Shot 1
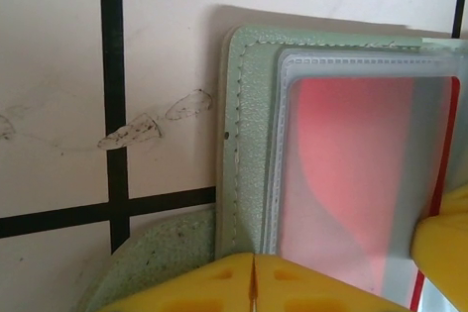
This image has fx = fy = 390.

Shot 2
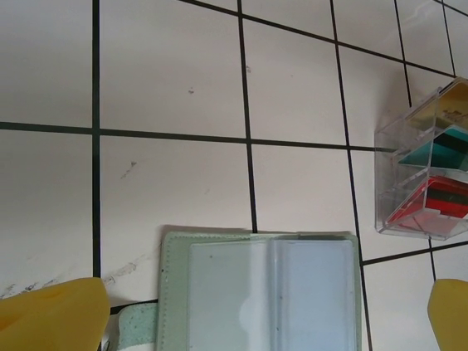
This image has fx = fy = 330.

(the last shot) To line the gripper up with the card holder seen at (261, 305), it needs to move 3 mm to the left.
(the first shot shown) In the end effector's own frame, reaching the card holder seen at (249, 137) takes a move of 1 mm to the left, 32 mm up and 8 mm forward.
